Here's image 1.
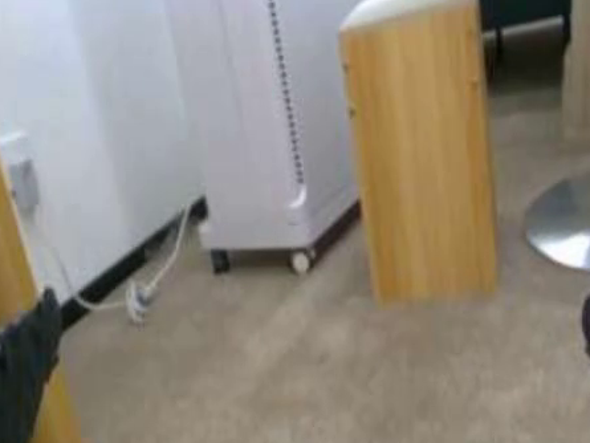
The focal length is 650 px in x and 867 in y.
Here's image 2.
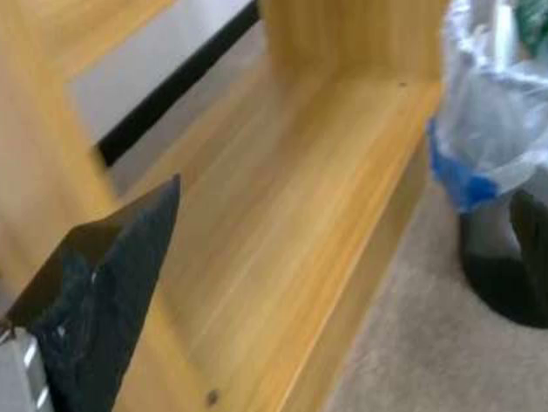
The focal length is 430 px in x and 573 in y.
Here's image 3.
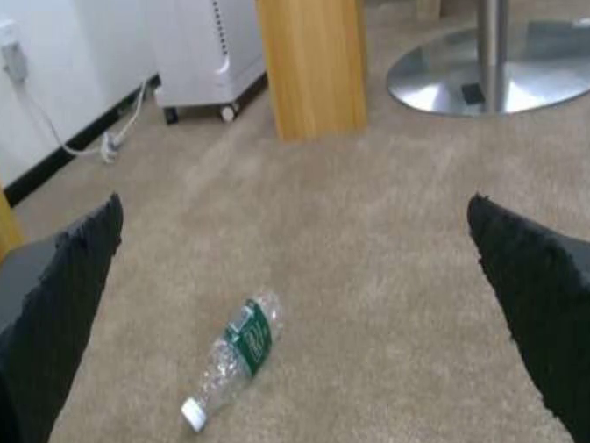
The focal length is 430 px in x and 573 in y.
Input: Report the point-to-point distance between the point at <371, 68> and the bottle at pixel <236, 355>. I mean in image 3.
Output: Going straight from the point at <371, 68> to the bottle at pixel <236, 355> covers 1.0 m.
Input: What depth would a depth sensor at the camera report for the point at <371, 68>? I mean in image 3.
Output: Looking through the camera, the point at <371, 68> is about 1.4 m away.
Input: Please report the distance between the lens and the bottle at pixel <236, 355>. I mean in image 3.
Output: The range from the camera to the bottle at pixel <236, 355> is 0.6 m.
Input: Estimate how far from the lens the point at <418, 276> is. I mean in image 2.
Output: The distance between the lens and the point at <418, 276> is 0.6 m.
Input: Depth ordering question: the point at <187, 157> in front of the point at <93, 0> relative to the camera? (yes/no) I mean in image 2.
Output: No.
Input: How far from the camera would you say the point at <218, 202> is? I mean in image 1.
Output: The depth at the point at <218, 202> is 1.6 m.
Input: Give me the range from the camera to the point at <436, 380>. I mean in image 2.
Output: Measured from the camera, the point at <436, 380> is 0.5 m away.
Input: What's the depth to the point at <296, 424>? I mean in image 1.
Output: The camera is separated from the point at <296, 424> by 1.0 m.
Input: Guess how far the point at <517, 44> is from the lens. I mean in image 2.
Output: From the look of it, the point at <517, 44> is 0.5 m from the camera.
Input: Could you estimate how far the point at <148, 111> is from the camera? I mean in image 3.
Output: In camera coordinates, the point at <148, 111> has a depth of 1.6 m.
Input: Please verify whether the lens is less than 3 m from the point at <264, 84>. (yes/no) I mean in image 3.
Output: Yes.
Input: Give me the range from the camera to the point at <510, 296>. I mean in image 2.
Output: The point at <510, 296> lies at roughly 0.5 m from the camera.
